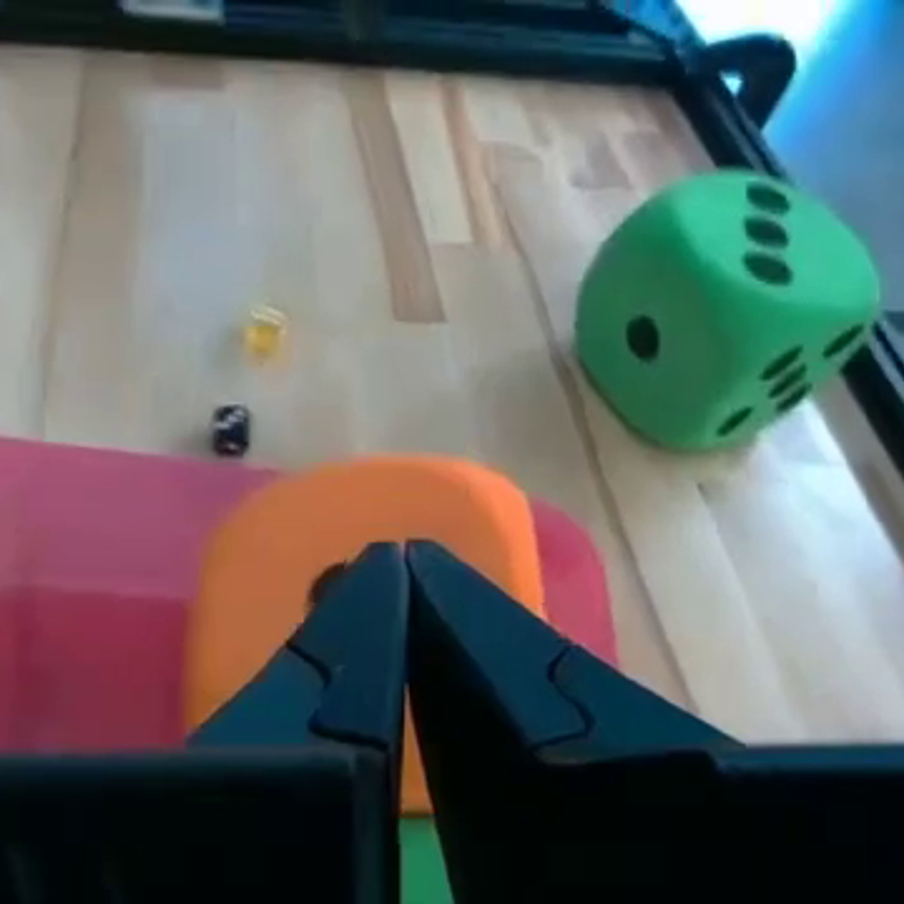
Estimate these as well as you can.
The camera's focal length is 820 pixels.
Side to side, the width of the bright green die is about 4.2 in.
